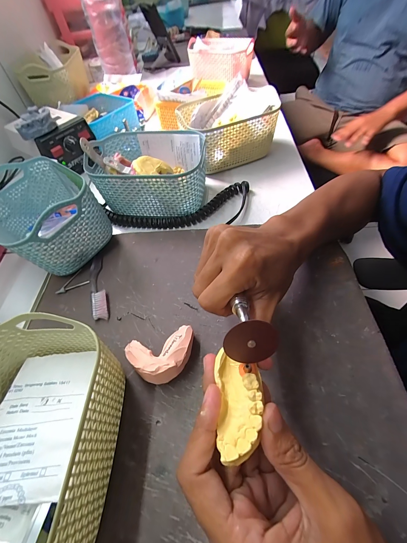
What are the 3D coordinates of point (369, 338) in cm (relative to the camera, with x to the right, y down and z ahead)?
(17.1, 6.9, 24.9)

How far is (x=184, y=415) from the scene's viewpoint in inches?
8.74

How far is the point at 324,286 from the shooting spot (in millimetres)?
289

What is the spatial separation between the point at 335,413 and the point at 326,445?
0.03 m

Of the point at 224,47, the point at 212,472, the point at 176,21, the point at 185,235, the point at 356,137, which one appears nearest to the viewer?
the point at 212,472

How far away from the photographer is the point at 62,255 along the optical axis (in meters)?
0.29

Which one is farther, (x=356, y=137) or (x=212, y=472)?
(x=356, y=137)

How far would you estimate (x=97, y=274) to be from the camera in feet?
1.06

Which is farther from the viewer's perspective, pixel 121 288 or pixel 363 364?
pixel 121 288

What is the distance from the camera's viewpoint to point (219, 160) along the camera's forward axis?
16.41 inches

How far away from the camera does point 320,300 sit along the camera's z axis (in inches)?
10.99

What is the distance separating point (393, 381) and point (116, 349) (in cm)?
27.5

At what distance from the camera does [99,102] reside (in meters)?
0.57

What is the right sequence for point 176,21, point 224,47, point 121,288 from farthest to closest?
point 176,21
point 224,47
point 121,288

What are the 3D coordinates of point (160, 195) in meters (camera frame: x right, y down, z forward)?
(-0.060, -0.106, 0.337)

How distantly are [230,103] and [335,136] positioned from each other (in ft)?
1.78

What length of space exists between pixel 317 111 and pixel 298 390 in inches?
44.65

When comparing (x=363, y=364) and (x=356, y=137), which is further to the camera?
(x=356, y=137)

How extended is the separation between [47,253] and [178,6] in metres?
1.58

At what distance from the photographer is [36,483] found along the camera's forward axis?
0.16m

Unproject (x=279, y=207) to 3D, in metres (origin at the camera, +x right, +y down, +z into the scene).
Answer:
(0.120, -0.101, 0.381)

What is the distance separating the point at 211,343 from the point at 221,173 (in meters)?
0.32

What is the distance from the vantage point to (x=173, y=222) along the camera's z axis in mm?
362
